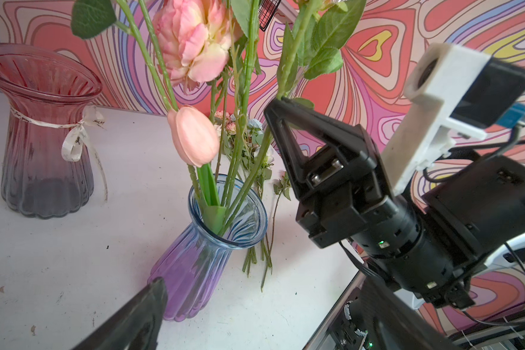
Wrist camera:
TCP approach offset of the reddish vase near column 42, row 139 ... 0.182 meters
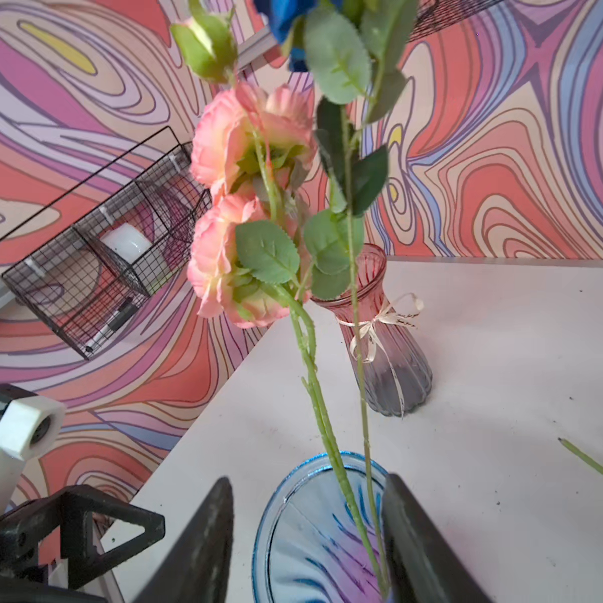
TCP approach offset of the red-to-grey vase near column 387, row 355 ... 0.275 meters
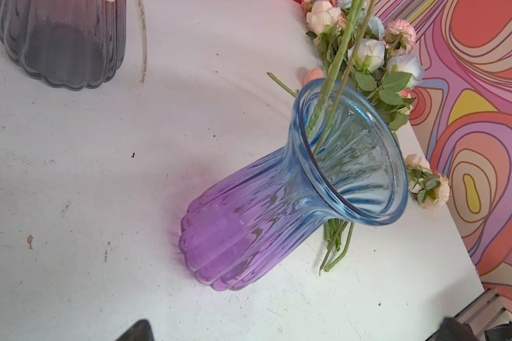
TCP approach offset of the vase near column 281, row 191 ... 0.121 meters
